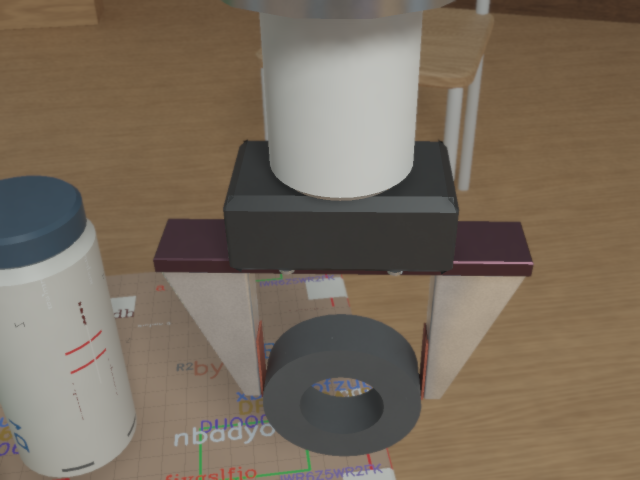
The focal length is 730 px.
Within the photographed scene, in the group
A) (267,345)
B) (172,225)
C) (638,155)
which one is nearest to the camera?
(172,225)

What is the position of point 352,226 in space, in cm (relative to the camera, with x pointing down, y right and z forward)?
(-0.4, 1.0, 21.5)

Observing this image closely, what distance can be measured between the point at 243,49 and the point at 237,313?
271.3 cm

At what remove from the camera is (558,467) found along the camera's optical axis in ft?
3.863

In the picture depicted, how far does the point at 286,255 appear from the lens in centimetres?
22.3

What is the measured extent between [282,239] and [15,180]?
0.168 meters

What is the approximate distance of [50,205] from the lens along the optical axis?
0.310 meters

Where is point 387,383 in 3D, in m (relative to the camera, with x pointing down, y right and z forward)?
(0.053, 0.025, 0.269)

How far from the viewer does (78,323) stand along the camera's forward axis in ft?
1.055

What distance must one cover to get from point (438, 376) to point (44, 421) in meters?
0.188

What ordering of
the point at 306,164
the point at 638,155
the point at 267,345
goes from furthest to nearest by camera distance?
the point at 638,155 → the point at 267,345 → the point at 306,164

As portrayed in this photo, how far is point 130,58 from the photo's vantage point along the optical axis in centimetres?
278.0

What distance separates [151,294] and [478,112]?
1.978m

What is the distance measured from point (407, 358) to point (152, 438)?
0.588 ft

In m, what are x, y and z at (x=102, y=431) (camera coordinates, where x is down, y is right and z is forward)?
(0.094, -0.106, 0.358)

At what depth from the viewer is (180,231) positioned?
0.248 metres

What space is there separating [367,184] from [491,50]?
9.040 ft

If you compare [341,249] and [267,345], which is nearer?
[341,249]

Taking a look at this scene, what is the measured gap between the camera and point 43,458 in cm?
35.6

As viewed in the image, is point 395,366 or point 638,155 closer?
point 395,366

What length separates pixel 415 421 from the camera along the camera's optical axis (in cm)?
28.1

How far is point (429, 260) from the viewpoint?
0.726 feet

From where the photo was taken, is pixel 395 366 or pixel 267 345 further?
pixel 267 345
